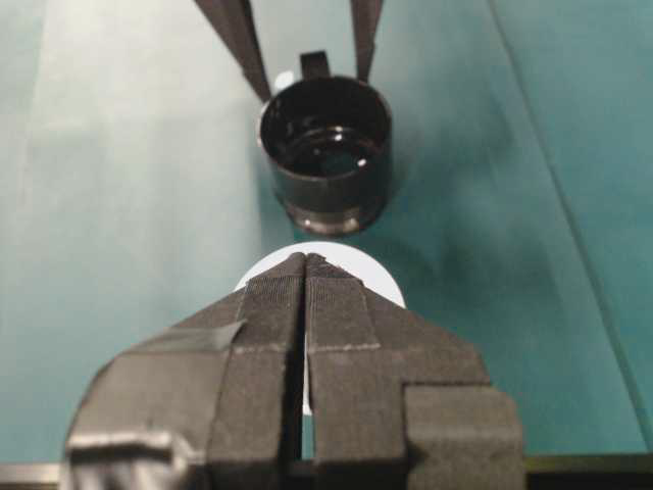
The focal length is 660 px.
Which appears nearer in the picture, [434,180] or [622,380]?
[622,380]

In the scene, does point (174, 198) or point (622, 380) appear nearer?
point (622, 380)

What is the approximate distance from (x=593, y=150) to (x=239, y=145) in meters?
0.22

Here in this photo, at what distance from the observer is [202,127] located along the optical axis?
1.457ft

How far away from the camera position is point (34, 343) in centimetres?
37.7

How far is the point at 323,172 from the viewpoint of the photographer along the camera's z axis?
408 mm

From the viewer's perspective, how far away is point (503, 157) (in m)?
0.41

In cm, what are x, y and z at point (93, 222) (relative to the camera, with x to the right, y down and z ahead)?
(-14.3, -2.0, 41.5)

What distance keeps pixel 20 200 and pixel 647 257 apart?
382 mm

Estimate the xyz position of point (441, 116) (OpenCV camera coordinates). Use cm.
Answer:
(7.7, -8.9, 43.0)

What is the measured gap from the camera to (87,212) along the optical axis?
1.373 feet

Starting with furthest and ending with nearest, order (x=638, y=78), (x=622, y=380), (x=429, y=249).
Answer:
(x=638, y=78)
(x=429, y=249)
(x=622, y=380)

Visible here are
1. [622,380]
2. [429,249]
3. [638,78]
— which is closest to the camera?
[622,380]

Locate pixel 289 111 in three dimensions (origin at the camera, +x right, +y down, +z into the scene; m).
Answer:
(-0.020, -0.084, 0.390)

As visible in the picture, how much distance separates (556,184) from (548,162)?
0.02 meters

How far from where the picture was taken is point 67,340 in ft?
1.23

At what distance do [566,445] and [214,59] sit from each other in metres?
0.34

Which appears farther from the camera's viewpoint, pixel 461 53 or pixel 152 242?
pixel 461 53

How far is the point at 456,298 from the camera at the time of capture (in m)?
0.37

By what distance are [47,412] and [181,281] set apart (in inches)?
3.96

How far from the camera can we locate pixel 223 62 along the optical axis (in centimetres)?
47.2

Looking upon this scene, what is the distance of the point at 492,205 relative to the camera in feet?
1.29

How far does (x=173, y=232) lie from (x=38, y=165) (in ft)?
0.38
